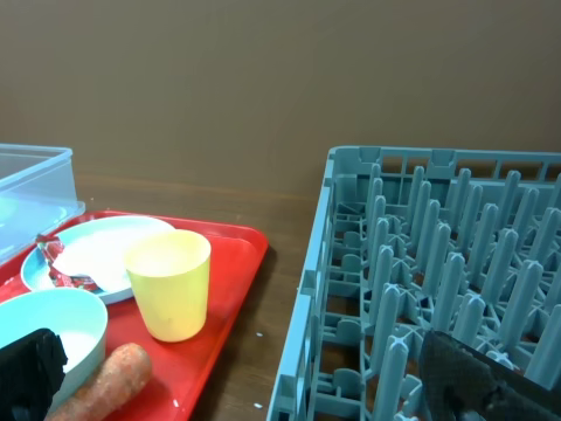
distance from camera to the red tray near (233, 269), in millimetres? 444
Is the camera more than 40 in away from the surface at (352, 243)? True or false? false
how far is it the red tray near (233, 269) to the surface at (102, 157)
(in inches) 17.0
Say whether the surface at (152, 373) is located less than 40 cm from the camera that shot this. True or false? true
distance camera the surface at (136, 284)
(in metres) 0.305
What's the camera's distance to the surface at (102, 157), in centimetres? 70.9
